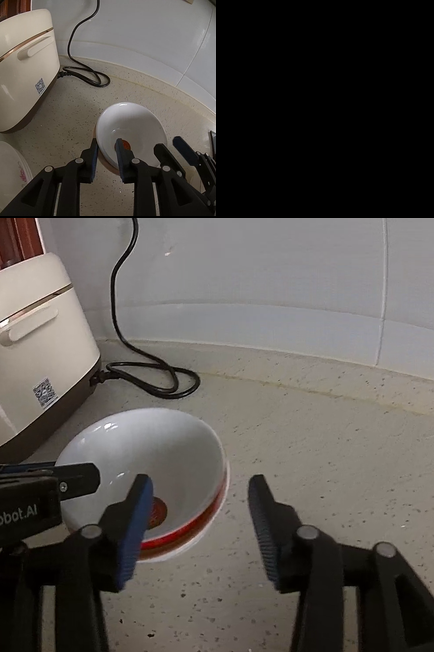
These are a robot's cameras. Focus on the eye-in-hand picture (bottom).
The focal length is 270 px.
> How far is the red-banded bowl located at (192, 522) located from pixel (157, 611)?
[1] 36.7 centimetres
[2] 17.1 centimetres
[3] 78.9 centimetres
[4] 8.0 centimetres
4
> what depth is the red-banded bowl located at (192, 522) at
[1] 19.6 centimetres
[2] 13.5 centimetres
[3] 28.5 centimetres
2
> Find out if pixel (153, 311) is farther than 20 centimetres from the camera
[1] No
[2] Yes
2
